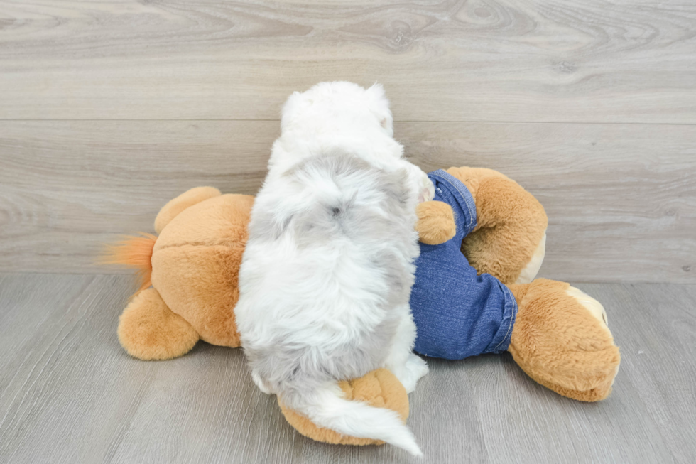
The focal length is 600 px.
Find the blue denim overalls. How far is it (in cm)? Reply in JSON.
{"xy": [457, 290], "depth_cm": 50.6}
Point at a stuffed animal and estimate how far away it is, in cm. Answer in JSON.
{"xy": [443, 292], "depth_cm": 50.5}
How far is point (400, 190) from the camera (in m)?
0.46
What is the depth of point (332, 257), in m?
0.41
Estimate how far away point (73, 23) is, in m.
0.58
